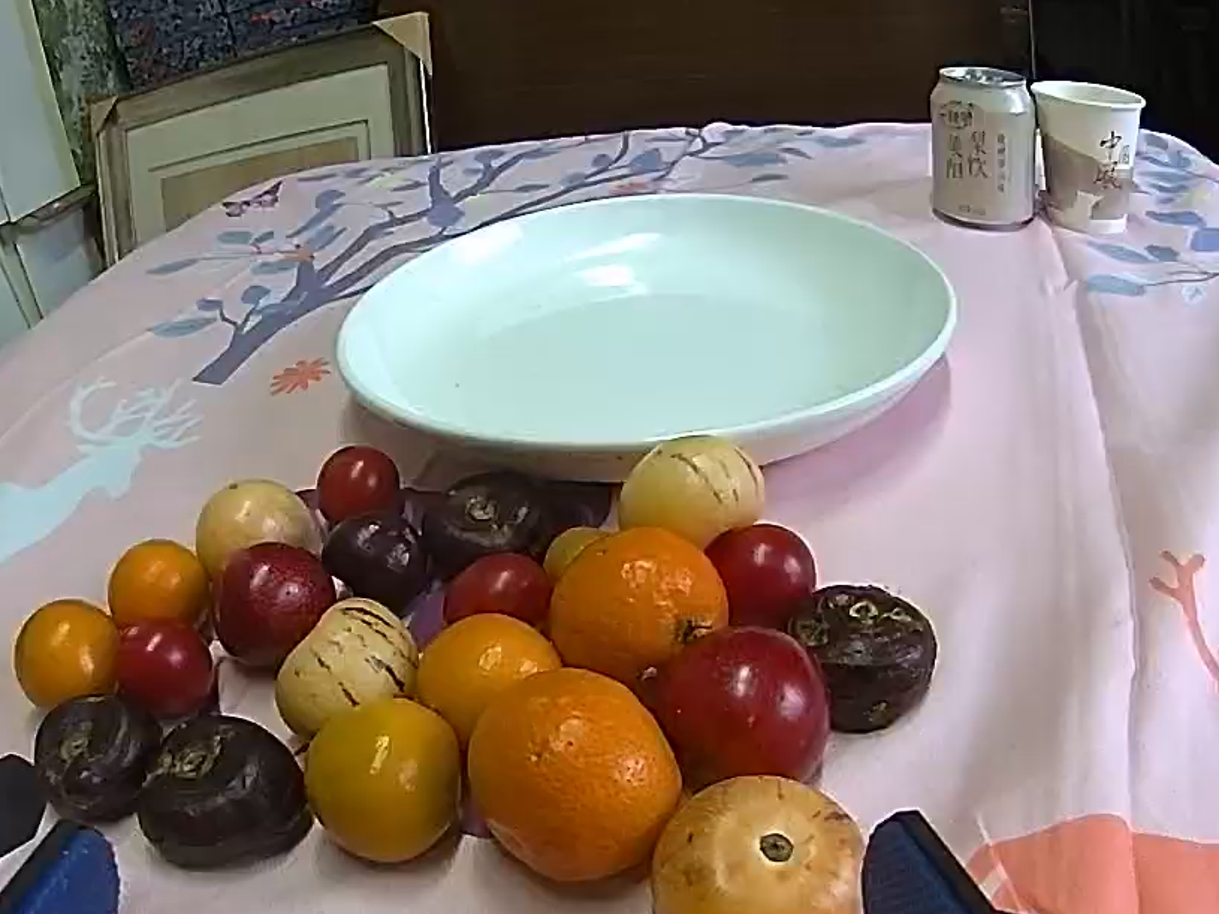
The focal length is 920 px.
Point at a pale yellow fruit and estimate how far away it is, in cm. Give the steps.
Pixel: (700, 485)
Opposite edges: (631, 472), (764, 506)
Span in the image = √((764 - 631)² + (506 - 472)²) = 137 px
Actual span ≈ 3.9 cm
Distance = focal length × actual span / span in the image = 920 × 3.9 / 137 = 26.2 cm
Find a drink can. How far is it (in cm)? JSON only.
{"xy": [983, 120], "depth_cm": 42.4}
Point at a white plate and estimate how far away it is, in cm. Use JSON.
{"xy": [576, 337], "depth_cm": 40.7}
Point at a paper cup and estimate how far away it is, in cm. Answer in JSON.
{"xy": [1083, 120], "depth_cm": 39.9}
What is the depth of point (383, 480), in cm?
31.8
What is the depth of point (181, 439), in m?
0.418
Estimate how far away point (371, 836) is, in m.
0.201
